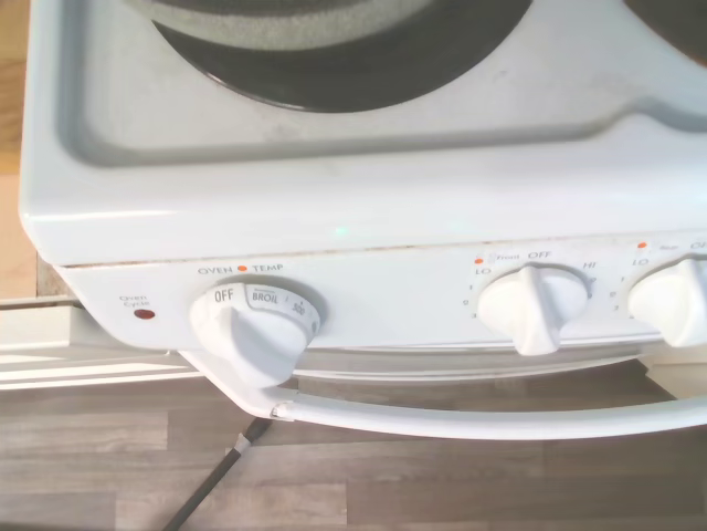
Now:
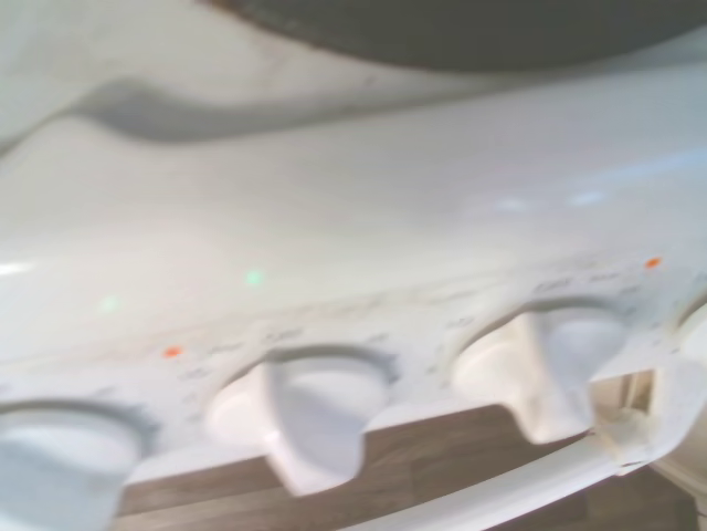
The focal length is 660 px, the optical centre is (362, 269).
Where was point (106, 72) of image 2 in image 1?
[640, 91]
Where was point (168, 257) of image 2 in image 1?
[682, 189]
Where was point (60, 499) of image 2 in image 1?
[544, 326]
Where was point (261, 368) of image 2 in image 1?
[680, 265]
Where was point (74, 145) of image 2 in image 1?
[642, 128]
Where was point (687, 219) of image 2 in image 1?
out of view
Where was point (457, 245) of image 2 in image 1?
out of view
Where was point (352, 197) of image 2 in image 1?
out of view
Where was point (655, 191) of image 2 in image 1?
out of view
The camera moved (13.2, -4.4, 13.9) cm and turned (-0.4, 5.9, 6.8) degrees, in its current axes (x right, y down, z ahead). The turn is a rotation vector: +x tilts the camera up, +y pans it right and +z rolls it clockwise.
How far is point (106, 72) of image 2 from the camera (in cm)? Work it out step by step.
Match in image 1: (640, 91)
Lens distortion: small
Corrected for the turn = (640, 91) rotated by (0.4, -5.9, -6.8) degrees = (542, 66)
Disparity in x = 542 - 106 = 436 px
Pixels from centre = 542 - 362 = 180 px
Depth = (focal length * move right - pixels from centre * move ahead) / disparity = (660 * 13.2 - 180 * 13.9) / 436 = (8712 - 2502) / 436 = 6210 / 436 = 14.2 cm
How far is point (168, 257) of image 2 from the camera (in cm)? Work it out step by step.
Match in image 1: (682, 189)
Lens distortion: small
Corrected for the turn = (682, 189) rotated by (0.4, -5.9, -6.8) degrees = (591, 156)
Disparity in x = 591 - 168 = 423 px
Pixels from centre = 591 - 362 = 229 px
Depth = (focal length * move right - pixels from centre * move ahead) / disparity = (660 * 13.2 - 229 * 13.9) / 423 = (8712 - 3183.1) / 423 = 5528.9 / 423 = 13.1 cm
